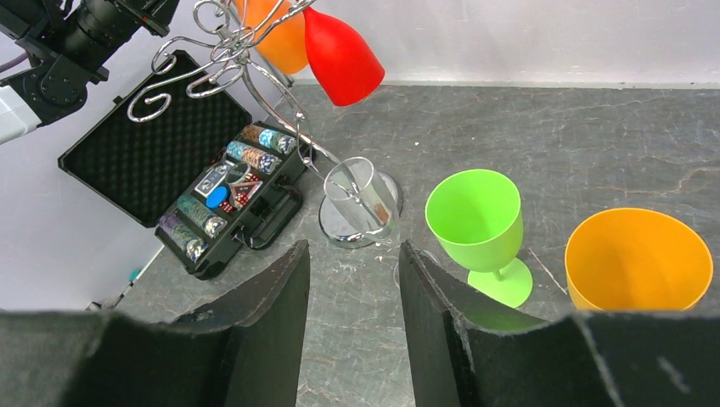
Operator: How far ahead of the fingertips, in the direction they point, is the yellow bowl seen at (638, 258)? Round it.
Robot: ~7 centimetres
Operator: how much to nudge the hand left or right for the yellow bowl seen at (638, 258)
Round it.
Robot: 23 centimetres right
